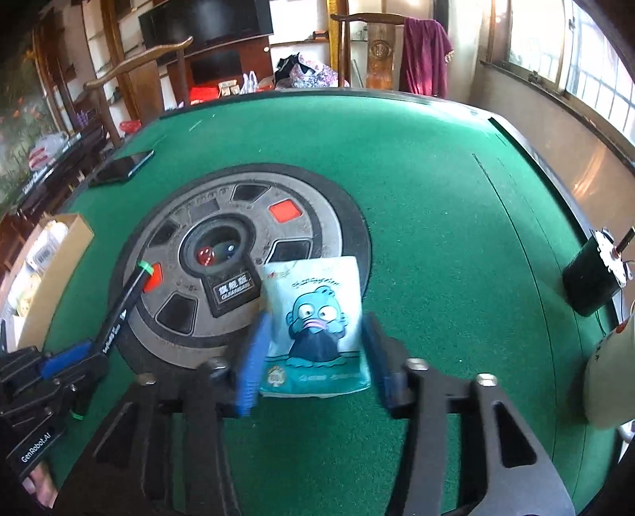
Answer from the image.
The image puts the point at (389, 206) at a depth of 193 millimeters.
Going straight from the point at (257, 154) to the point at (389, 206) covers 166 millimeters.
Of the point at (234, 250) and the point at (480, 307), the one with the larger depth is the point at (234, 250).
The camera is separated from the point at (400, 151) by 248 millimeters.
Of the pair the point at (308, 181) and the point at (257, 154), the one farther out is the point at (257, 154).
The range from the camera to the point at (233, 374) is 71 millimeters.
As the crow flies, the point at (400, 151) to the point at (234, 250) is 209 millimeters.
The Euclidean distance from the point at (233, 374) to the point at (480, 307) measures 150 millimeters.
